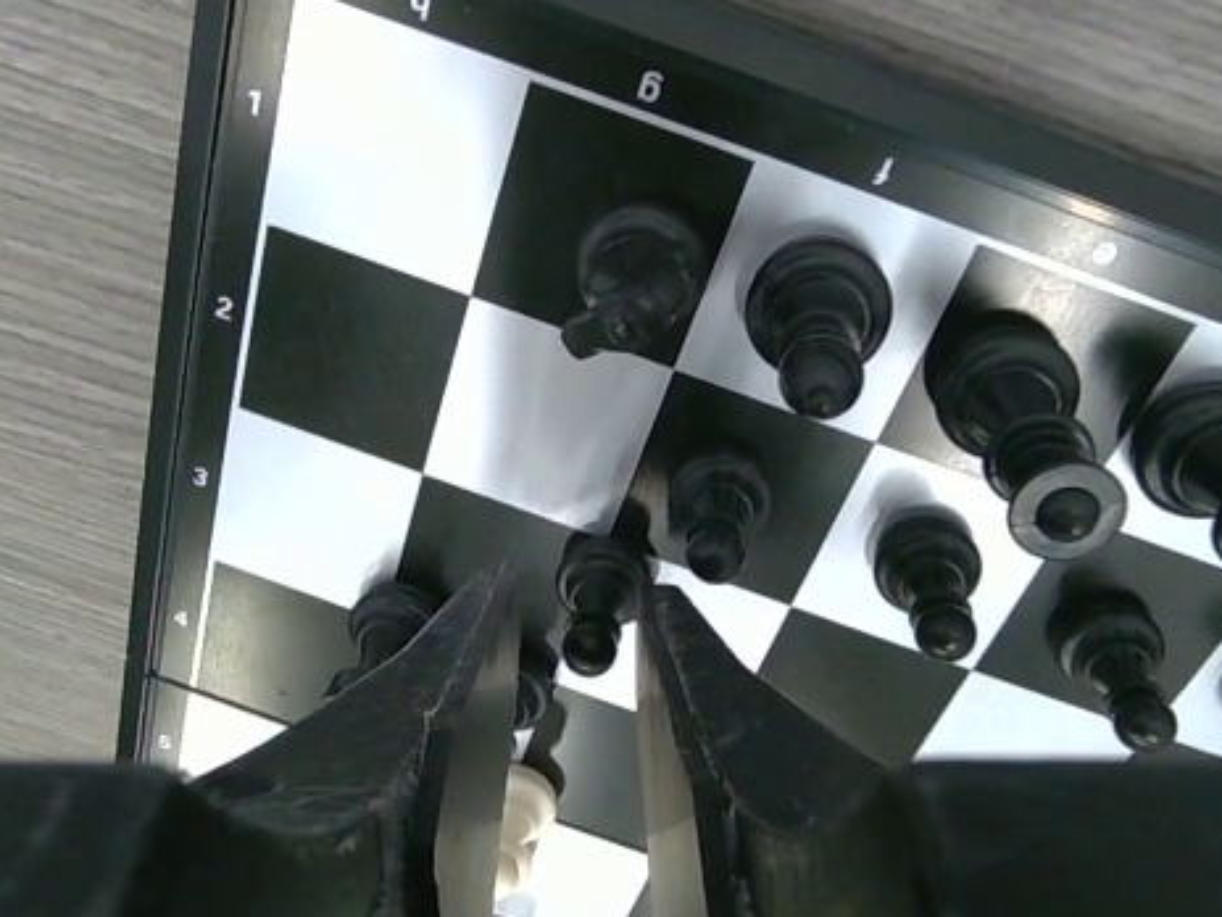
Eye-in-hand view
Operator: With a barrier placed midway between the black pawn at (923, 552) and the white pawn at (530, 802), which side of it in the image, left or right, would the arm reach to grab the black pawn at (923, 552)?
A: right
B: left
Robot: A: right
Operator: If I put my fingers on the right side of the black pawn at (923, 552), from the camera's view, are they between the black pawn at (923, 552) and the white pawn at (530, 802)?
A: no
B: yes
Robot: A: no
